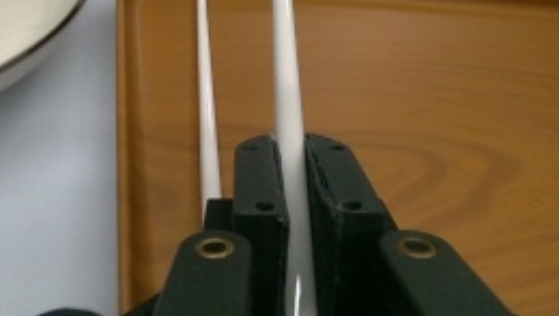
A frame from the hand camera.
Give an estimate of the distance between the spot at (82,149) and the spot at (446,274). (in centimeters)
12.4 centimeters.
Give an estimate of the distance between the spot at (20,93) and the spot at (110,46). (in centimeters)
4.3 centimeters.
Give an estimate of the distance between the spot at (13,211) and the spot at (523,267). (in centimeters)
16.4 centimeters.
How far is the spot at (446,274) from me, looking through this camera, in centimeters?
6.7 centimeters.
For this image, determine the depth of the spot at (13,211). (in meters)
0.131 meters.
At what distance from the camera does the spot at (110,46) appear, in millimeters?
186 millimeters.
